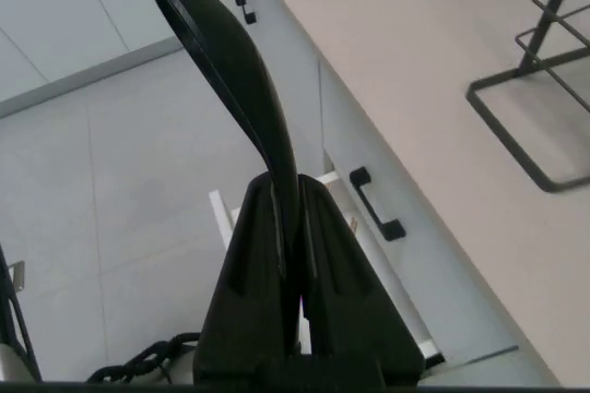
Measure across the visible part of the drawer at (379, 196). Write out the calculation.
True span ≈ 37.6 cm
Edge pixels: (322, 109), (483, 355)
Span in the image = sqrt((483 - 322)^2 + (355 - 109)^2) = 294 px
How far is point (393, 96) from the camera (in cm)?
35.8
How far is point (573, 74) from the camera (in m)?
0.34
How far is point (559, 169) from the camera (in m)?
0.29
